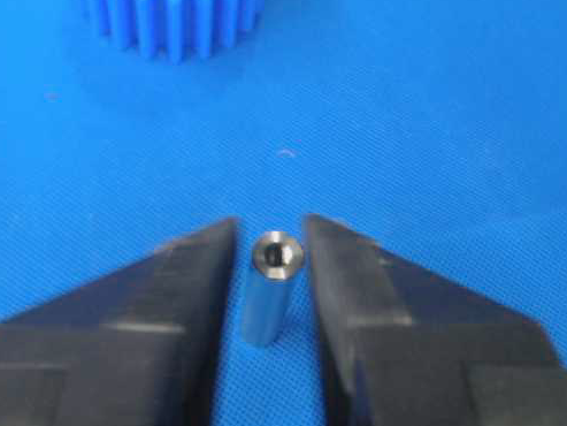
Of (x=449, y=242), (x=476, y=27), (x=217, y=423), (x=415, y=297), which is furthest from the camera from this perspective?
(x=476, y=27)

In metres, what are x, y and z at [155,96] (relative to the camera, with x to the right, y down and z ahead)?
(-0.041, -0.037, 0.237)

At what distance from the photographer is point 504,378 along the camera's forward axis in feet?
0.271

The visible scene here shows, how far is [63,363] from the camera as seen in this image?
86 millimetres

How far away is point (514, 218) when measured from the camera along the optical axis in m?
0.233

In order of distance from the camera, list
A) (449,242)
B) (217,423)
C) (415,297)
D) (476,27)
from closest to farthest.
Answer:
(415,297) < (217,423) < (449,242) < (476,27)

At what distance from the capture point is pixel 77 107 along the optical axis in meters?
0.231

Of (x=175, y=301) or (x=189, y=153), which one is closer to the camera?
(x=175, y=301)

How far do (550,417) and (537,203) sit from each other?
0.168 m

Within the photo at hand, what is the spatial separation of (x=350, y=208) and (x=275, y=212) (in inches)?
0.91

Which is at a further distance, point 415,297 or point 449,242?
point 449,242

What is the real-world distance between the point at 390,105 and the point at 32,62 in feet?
0.382

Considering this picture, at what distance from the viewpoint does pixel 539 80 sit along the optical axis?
262 mm

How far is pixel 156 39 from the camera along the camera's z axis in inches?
9.46

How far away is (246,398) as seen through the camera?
0.642ft

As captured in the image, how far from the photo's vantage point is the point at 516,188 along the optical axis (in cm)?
23.9

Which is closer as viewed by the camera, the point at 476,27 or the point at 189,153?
the point at 189,153

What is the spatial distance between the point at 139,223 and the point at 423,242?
8.5 centimetres

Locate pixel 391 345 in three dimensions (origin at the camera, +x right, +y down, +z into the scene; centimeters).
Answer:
(1.4, 1.7, 9.4)

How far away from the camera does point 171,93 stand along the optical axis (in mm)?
239

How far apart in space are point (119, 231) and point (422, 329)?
135 millimetres

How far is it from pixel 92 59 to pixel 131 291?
150 mm

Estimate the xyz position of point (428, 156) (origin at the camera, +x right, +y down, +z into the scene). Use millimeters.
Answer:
(47, -18, 240)
